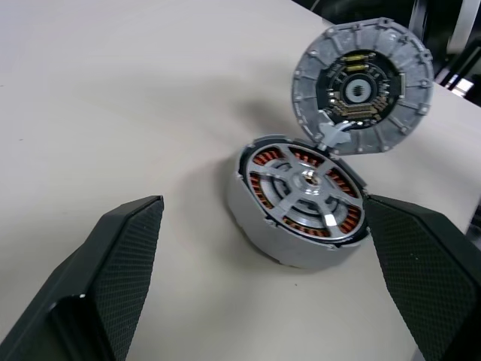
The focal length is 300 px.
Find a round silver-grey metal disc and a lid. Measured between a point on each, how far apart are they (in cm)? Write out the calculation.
Round silver-grey metal disc: at (383, 37), depth: about 17.3 cm
Lid: at (363, 80), depth: about 18.8 cm
Difference across the image: about 2.2 cm
Depth difference = 18.8 - 17.3 = 1.5 cm
Straight-line distance = sqrt(difference across the image^2 + depth difference^2) = sqrt(2.2^2 + 1.5^2) = 2.7 cm
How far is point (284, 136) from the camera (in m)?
0.204
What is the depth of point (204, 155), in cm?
20.3
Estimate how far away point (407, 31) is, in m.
0.169
